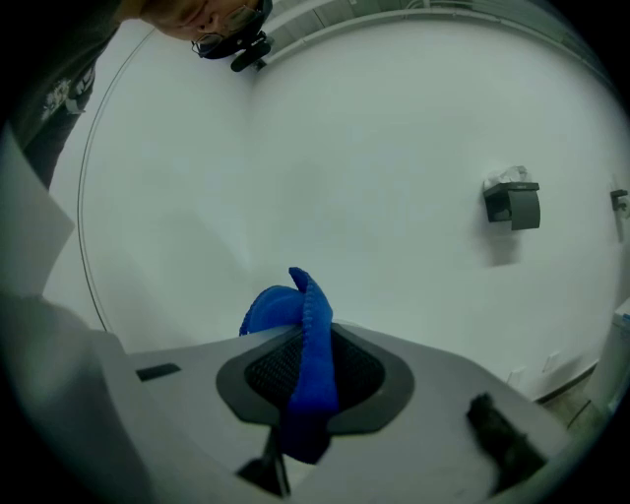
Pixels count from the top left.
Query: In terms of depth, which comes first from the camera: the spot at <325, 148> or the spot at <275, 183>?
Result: The spot at <325, 148>.
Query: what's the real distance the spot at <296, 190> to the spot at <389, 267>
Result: 49.4 centimeters.
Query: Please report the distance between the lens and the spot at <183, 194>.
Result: 49.5 centimeters.
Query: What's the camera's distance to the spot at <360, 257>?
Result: 50.9 centimeters.
